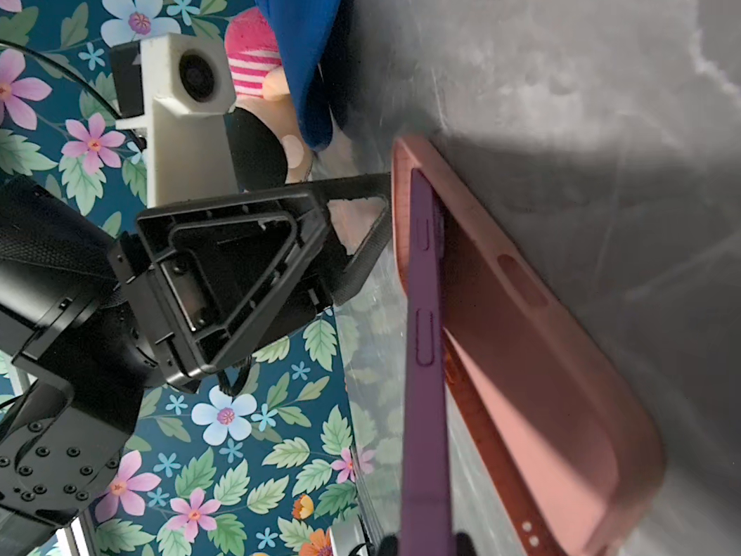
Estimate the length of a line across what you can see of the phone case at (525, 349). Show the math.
True span ≈ 13.2 cm
Edges: (427, 141), (618, 547)
Apparent span = √((618 - 427)² + (547 - 141)²) = 449 px
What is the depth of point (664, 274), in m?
0.086
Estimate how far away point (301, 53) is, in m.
0.273
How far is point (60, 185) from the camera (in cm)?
61.1
